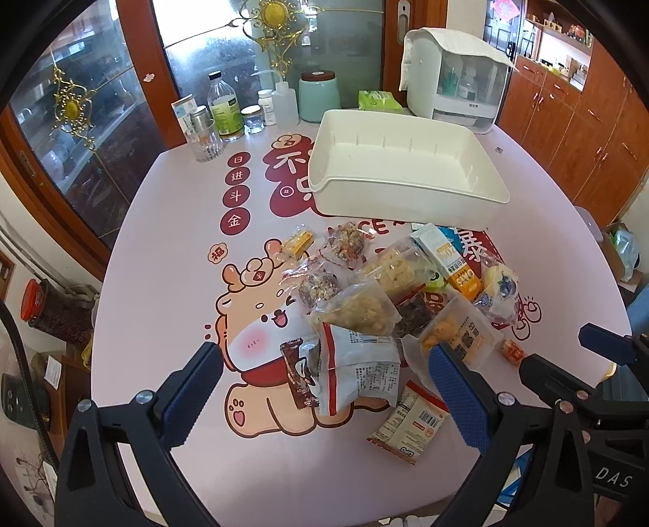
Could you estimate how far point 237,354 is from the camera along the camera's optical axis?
291mm

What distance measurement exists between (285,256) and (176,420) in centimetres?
30.6

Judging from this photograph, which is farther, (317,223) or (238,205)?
(238,205)

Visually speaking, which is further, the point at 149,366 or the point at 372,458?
the point at 149,366

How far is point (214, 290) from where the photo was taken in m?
0.34

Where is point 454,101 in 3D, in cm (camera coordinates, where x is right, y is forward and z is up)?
(33.1, 44.8, 43.5)

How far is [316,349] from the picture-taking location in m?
0.27

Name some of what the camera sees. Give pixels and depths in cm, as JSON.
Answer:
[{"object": "small barcode packet", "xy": [410, 422], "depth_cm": 22.6}, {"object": "empty white bin", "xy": [406, 175], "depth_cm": 44.4}, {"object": "white-and-red bag", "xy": [357, 365], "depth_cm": 21.7}, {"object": "white cabinet-like box", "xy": [455, 82], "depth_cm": 42.3}, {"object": "green packet", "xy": [380, 102], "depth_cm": 50.3}, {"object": "mint canister", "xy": [319, 98], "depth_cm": 51.0}]

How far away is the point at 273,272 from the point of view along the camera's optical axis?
1.145 ft

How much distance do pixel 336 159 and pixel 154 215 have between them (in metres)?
0.41

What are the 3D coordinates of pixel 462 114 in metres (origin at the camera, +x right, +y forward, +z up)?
(0.371, 0.483, 0.426)

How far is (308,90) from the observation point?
0.49 metres

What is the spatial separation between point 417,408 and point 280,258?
0.27 m

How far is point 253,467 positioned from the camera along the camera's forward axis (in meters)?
0.22

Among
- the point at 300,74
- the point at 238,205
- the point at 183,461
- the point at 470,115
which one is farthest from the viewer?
the point at 300,74

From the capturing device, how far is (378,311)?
25.6 cm

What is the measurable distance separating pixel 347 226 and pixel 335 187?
0.192 feet

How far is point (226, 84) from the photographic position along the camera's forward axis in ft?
1.48
